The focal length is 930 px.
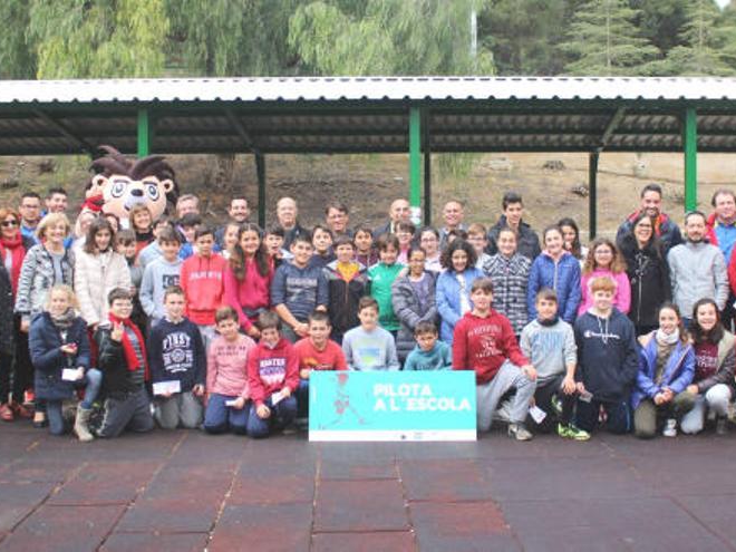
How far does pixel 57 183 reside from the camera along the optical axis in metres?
24.3

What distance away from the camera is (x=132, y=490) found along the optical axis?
5.48 metres

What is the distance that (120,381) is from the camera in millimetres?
6838

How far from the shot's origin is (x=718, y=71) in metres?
36.7

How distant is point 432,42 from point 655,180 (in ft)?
36.7

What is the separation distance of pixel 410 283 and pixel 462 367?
85 centimetres

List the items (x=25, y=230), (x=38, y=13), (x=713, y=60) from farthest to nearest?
(x=713, y=60) → (x=38, y=13) → (x=25, y=230)

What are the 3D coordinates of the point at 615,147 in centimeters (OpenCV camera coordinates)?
(376, -195, 1397)

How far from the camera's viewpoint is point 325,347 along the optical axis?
6956 millimetres

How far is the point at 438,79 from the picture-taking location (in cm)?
1001

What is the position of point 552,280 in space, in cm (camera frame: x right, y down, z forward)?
(144, 3, 721)

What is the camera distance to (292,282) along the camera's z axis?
7.36 metres

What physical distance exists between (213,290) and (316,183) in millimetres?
17441

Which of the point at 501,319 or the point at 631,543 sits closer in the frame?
the point at 631,543

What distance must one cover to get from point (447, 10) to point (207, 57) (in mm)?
5180

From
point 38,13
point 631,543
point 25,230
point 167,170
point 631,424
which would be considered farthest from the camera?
point 38,13

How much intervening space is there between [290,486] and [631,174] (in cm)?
2479

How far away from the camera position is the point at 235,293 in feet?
24.2

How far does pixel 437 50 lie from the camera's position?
19.7 metres

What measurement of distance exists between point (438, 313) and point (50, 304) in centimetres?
289

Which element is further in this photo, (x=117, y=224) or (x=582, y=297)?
(x=117, y=224)

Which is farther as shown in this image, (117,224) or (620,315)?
(117,224)

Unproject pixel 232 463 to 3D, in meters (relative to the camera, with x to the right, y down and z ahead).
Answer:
(-0.87, 1.21, 6.06)
